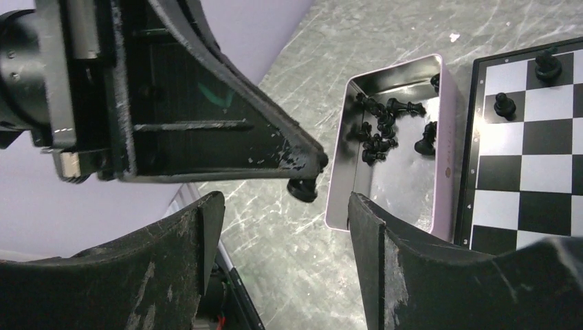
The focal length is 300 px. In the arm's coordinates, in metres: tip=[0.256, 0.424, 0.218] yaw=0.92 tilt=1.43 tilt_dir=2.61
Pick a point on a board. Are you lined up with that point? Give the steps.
Board: at (521, 192)
Spot straight below the gripper: (285, 201)
Gap right in the image ~ 0.092 m
Gap up in the image ~ 0.044 m
Image right, in the arm's axes = (cos(yaw), sin(yaw)) = (cos(0.92), sin(0.92)) = (0.606, 0.796)
Image up, in the arm's axes = (-sin(yaw), cos(yaw)) = (-0.796, 0.606)
Move = gap right * image right + gap up * image up = 0.092 * (0.606, 0.796) + 0.044 * (-0.796, 0.606) = (0.021, 0.100) m
Goal = tip + move = (0.256, 0.424) + (0.021, 0.100) = (0.277, 0.524) m
Length of the move = sqrt(0.021**2 + 0.100**2) = 0.102 m
Lined up (within 0.02 m)? 0.102 >= 0.02, so no
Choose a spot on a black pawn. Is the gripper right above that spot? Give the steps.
Black pawn: at (549, 67)
Spot straight below the gripper: (285, 201)
Gap right in the image ~ 0.144 m
Gap up in the image ~ 0.139 m
Image right, in the arm's axes = (cos(yaw), sin(yaw)) = (cos(0.92), sin(0.92)) = (0.606, 0.796)
Image up, in the arm's axes = (-sin(yaw), cos(yaw)) = (-0.796, 0.606)
Move = gap right * image right + gap up * image up = 0.144 * (0.606, 0.796) + 0.139 * (-0.796, 0.606) = (-0.023, 0.199) m
Goal = tip + move = (0.256, 0.424) + (-0.023, 0.199) = (0.233, 0.623) m
Length of the move = sqrt((-0.023)**2 + 0.199**2) = 0.200 m
Lined up (within 0.02 m)? 0.200 >= 0.02, so no
